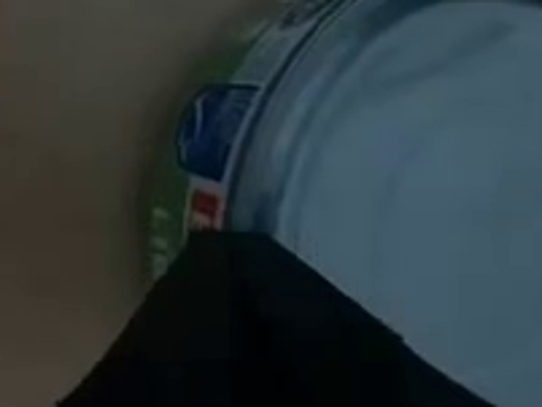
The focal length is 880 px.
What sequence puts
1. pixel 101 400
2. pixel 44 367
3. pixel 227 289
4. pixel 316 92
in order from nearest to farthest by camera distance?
pixel 101 400, pixel 227 289, pixel 316 92, pixel 44 367

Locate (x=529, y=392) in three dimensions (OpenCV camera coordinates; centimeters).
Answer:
(3.8, 2.8, 14.2)

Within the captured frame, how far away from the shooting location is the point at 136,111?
144mm

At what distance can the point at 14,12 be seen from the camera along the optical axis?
13.4cm

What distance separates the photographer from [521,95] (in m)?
0.133

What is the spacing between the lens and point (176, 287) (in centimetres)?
8.7

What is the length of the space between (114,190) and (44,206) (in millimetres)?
12

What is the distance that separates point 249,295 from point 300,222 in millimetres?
37

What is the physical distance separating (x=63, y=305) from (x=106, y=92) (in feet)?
0.118

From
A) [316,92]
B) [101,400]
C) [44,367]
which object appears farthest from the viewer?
[44,367]

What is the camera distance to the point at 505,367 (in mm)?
140

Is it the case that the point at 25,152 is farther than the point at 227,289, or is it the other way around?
the point at 25,152

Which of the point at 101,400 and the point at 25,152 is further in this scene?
the point at 25,152

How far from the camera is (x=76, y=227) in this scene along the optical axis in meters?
0.143

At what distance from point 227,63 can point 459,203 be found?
41mm

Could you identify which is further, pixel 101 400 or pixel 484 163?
pixel 484 163

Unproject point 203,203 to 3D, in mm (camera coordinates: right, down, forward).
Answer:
(-10, 0, 124)

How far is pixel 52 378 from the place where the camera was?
0.145m

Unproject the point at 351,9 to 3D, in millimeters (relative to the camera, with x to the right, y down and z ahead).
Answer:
(11, -26, 120)

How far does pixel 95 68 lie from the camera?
14.0cm

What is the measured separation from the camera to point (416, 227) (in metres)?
0.131

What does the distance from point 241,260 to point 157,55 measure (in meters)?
0.059

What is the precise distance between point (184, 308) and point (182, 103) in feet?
0.230
